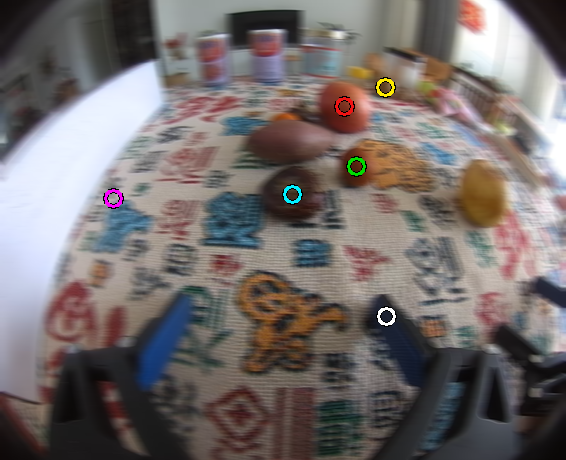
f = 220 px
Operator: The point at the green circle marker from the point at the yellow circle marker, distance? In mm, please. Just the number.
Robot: 332
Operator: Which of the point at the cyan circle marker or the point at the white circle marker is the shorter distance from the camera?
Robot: point at the white circle marker
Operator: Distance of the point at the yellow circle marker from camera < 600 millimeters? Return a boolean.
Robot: True
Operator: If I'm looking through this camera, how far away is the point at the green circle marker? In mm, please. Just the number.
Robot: 151
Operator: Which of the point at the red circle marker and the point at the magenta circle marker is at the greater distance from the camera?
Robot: point at the red circle marker
